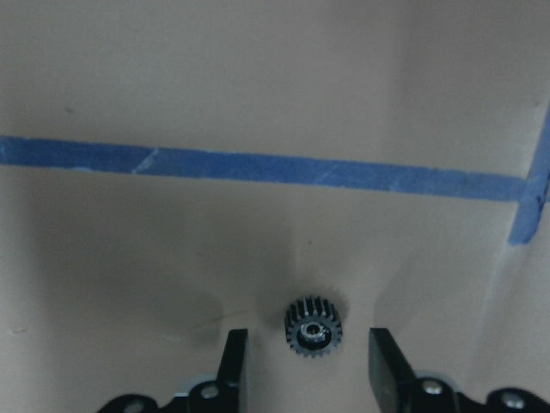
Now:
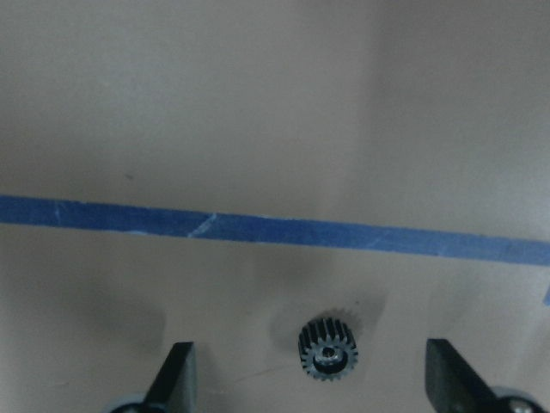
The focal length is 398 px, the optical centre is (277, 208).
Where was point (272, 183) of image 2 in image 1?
[213, 115]
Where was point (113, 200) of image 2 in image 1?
[55, 136]
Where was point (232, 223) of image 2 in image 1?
[175, 158]
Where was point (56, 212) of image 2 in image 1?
[1, 150]
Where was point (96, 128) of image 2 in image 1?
[33, 60]
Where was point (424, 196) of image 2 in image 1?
[371, 126]
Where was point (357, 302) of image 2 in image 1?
[310, 242]
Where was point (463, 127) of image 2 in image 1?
[405, 50]
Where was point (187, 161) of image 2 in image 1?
[125, 92]
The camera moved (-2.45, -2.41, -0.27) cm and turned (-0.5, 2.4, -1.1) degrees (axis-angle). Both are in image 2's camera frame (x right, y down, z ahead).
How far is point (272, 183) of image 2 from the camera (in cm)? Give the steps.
Same point in image 1: (213, 115)
Lens distortion: small
Corrected for the turn = (213, 115) rotated by (0.5, -2.4, 1.1) degrees = (197, 109)
Parallax in x = 197 - 272 = -75 px
Pixels from centre = 197 - 277 = -80 px
Depth = (focal length × move right - pixels from centre × move ahead) / parallax = (398 × (-2.45) - (-80) × (-0.27)) / (-75) = (-975.1 - 21.6) / (-75) = -996.7 / (-75) = 13.3 cm
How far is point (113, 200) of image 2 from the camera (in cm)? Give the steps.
Same point in image 1: (55, 136)
Lens distortion: small
Corrected for the turn = (55, 136) rotated by (0.5, -2.4, 1.1) degrees = (34, 126)
Parallax in x = 34 - 113 = -79 px
Pixels from centre = 34 - 277 = -243 px
Depth = (focal length × move right - pixels from centre × move ahead) / parallax = (398 × (-2.45) - (-243) × (-0.27)) / (-79) = (-975.1 - 65.61) / (-79) = -1040.71 / (-79) = 13.2 cm
